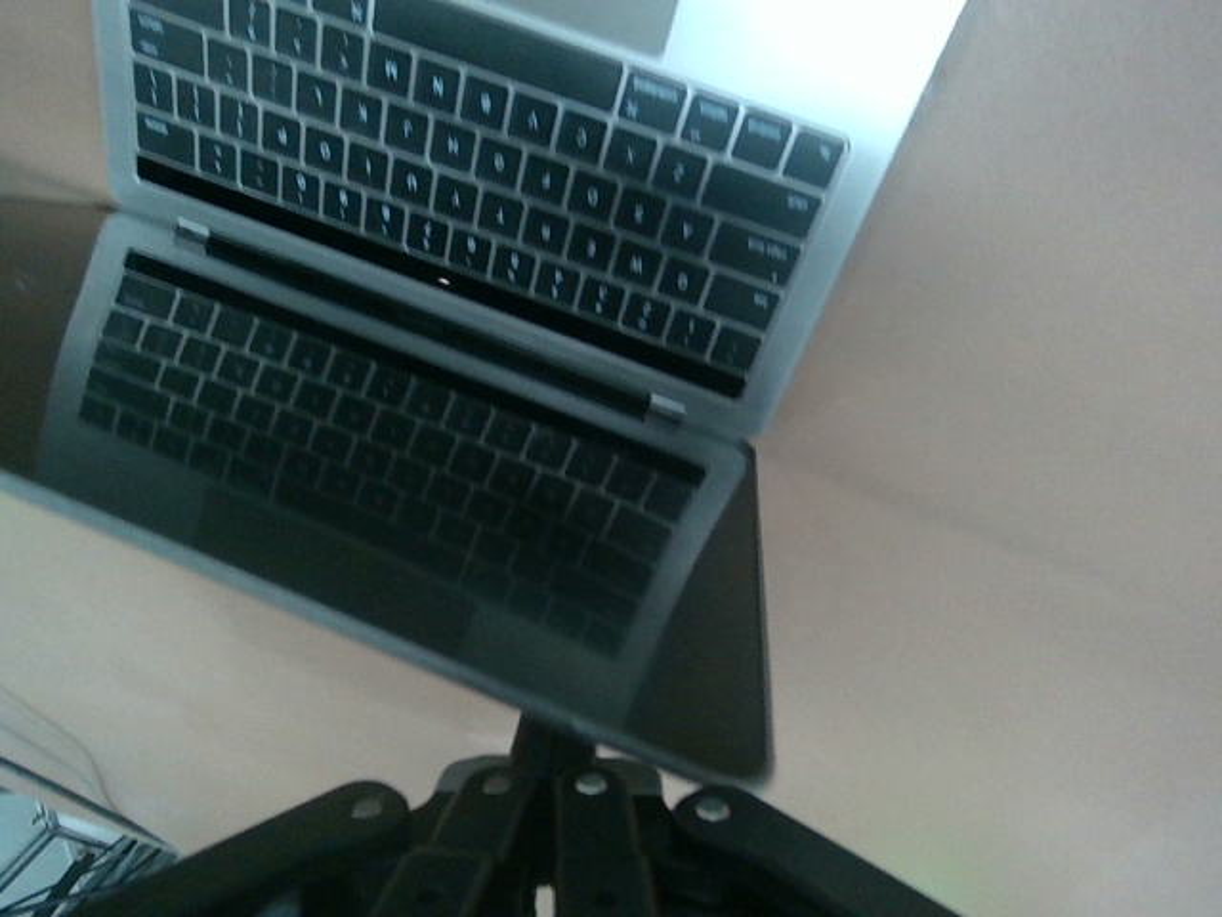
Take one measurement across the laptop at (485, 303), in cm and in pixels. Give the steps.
Physical size ≈ 29.9 cm
Opposite edges: (122, 211), (787, 380)
Size in pixels = √((787 − 122)² + (380 − 211)²) = 686 px
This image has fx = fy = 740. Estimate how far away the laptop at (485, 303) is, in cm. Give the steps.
Depth = focal length × physical size / size in pixels = 740 × 29.9 / 686 = 32.3 cm
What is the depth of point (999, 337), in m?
0.27
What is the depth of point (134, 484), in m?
0.19
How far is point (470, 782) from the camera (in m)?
0.12
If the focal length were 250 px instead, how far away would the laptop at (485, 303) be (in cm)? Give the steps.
Depth = focal length × physical size / size in pixels = 250 × 29.9 / 686 = 10.9 cm
